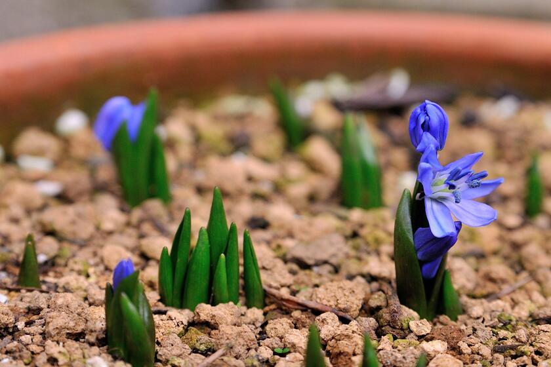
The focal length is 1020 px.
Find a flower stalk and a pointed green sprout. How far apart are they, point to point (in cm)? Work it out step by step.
Flower stalk: pixel (435, 217), depth ≈ 33.7 cm
Pointed green sprout: pixel (407, 259), depth ≈ 34.7 cm
Gap in the image plane ≈ 1.7 cm
Depth gap = 34.7 - 33.7 = 1.0 cm
Straight-line distance = sqrt(gap in the image plane^2 + depth gap^2) = sqrt(1.7^2 + 1.0^2) = 2.0 cm
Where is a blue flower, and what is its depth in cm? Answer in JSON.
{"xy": [454, 193], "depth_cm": 33.7}
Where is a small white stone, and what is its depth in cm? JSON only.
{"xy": [35, 163], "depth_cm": 49.3}
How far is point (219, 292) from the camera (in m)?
0.360
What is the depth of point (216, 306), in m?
0.359
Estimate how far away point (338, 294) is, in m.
0.369
